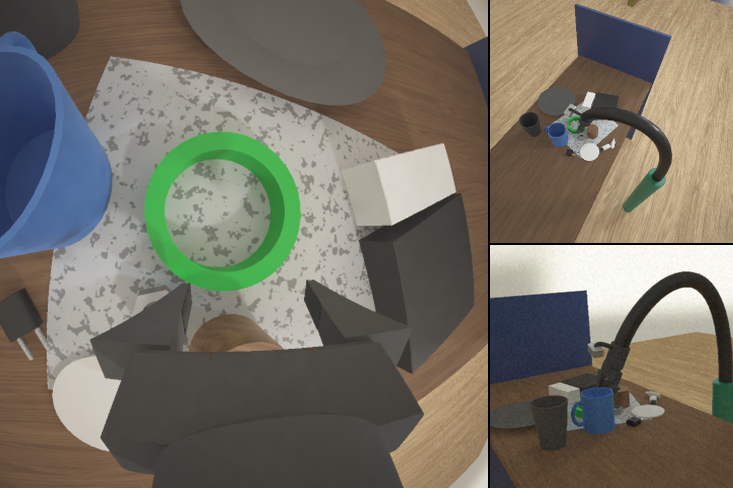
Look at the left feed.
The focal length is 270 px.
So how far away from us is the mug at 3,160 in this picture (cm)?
12.5
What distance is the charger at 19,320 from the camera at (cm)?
13.2
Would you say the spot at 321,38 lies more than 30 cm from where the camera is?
nope
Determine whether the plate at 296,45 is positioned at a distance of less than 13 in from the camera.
yep
